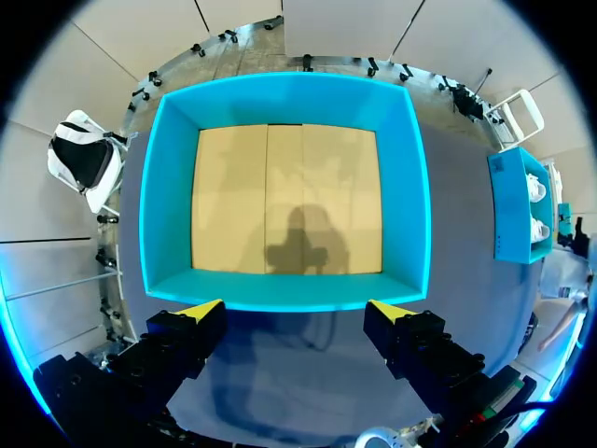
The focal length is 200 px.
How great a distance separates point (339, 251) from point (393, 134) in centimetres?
22.1

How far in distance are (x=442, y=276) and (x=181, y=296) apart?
19.30 inches

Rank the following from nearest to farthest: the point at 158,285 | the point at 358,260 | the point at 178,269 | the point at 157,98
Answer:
the point at 158,285
the point at 178,269
the point at 358,260
the point at 157,98

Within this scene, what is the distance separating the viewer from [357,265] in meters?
0.34

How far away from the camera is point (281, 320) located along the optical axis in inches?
13.46

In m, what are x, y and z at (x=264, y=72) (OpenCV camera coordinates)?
(-0.239, -1.154, 1.109)

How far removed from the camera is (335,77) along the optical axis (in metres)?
0.20

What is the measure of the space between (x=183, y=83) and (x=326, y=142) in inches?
66.02

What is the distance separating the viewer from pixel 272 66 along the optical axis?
43.56 inches

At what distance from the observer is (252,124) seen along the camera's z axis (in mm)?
335

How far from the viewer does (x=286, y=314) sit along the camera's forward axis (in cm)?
34.2

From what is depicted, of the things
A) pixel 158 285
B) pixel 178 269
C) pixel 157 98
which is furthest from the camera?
pixel 157 98

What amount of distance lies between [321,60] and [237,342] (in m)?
1.75

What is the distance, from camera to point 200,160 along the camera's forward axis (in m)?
0.34

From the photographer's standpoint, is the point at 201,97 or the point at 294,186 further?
the point at 294,186

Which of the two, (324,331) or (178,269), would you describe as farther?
(324,331)

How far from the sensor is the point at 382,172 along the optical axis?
326mm

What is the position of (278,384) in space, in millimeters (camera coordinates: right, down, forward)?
(-41, 349, 342)

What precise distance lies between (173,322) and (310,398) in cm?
46.8

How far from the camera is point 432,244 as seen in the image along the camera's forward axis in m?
0.34

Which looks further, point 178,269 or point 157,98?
point 157,98

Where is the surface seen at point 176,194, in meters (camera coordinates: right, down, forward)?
(-0.201, -0.057, 0.284)

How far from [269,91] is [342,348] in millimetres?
477
